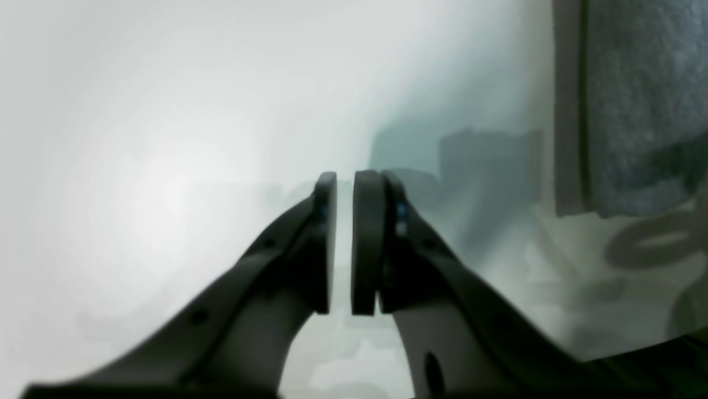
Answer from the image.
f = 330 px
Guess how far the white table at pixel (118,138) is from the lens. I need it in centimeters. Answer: around 15.0 cm
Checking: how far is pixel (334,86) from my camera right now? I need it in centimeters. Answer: around 15.1 cm
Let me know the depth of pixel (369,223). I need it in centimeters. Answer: around 9.2 cm
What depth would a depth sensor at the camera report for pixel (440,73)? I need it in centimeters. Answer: around 15.3 cm
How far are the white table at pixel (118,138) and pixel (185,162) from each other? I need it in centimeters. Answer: around 3.0 cm
